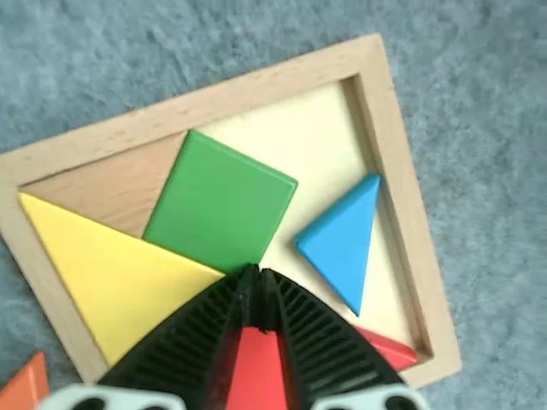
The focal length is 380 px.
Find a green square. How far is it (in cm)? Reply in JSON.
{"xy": [220, 205], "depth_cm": 11.3}
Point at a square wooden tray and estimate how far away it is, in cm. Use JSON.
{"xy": [197, 102], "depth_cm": 10.8}
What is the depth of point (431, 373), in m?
0.14
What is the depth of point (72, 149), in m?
0.10
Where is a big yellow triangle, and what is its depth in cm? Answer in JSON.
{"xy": [111, 282], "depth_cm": 11.3}
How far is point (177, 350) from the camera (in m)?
0.09
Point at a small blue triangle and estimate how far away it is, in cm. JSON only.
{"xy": [346, 239], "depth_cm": 12.1}
